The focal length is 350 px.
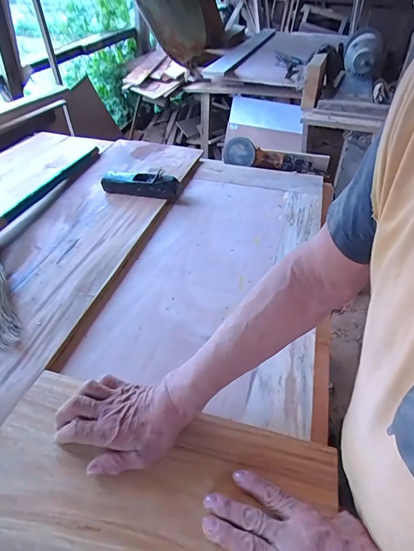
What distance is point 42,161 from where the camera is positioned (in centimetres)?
105.3

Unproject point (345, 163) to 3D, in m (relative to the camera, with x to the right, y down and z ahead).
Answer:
(0.594, -0.482, 1.498)

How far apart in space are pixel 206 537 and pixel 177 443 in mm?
101

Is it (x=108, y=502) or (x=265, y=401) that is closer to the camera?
(x=108, y=502)

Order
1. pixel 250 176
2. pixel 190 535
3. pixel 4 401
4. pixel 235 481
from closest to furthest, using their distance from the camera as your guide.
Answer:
pixel 190 535, pixel 235 481, pixel 4 401, pixel 250 176

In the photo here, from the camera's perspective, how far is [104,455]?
401 mm

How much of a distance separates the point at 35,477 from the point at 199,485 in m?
0.190

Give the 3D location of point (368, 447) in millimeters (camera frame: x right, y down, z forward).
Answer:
(145, 154, 312)

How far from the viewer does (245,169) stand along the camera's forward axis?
1.076m

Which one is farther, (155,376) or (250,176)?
(250,176)

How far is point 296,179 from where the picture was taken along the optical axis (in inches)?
40.28

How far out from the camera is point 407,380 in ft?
0.800

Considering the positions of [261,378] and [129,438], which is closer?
[129,438]

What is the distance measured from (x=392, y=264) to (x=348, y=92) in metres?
1.328

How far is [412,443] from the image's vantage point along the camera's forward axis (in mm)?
249

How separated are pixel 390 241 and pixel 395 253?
12 millimetres

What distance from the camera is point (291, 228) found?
2.767 feet

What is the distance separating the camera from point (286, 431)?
461mm

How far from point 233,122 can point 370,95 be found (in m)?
1.406

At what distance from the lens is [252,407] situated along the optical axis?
494 millimetres

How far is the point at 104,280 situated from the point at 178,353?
0.219 m

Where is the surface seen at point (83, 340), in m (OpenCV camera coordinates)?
(-0.200, 0.106, 0.564)

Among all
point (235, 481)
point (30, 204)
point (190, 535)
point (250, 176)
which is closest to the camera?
point (190, 535)
